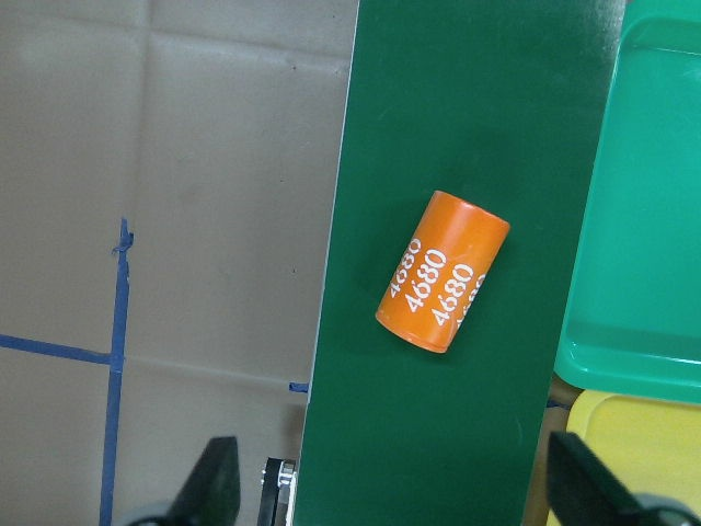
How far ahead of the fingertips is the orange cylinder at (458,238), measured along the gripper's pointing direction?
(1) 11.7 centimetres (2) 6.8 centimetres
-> 1
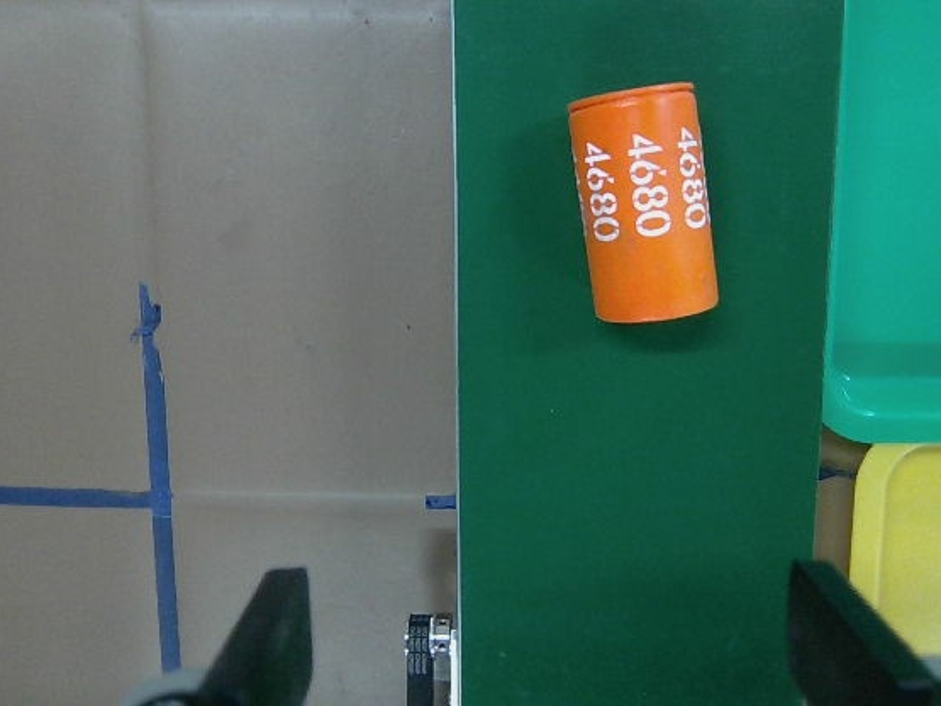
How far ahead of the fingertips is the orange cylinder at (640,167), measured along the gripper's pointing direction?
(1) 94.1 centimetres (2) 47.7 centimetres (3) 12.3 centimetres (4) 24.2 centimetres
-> 3
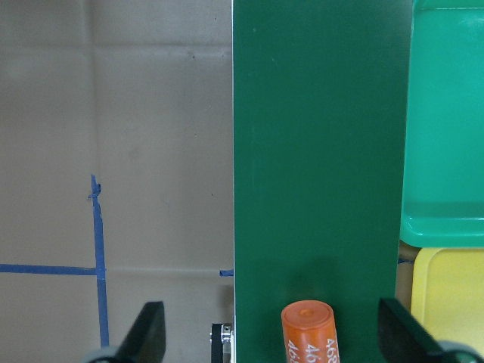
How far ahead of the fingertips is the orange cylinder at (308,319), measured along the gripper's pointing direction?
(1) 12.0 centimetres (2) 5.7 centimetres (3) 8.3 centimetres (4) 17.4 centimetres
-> 1
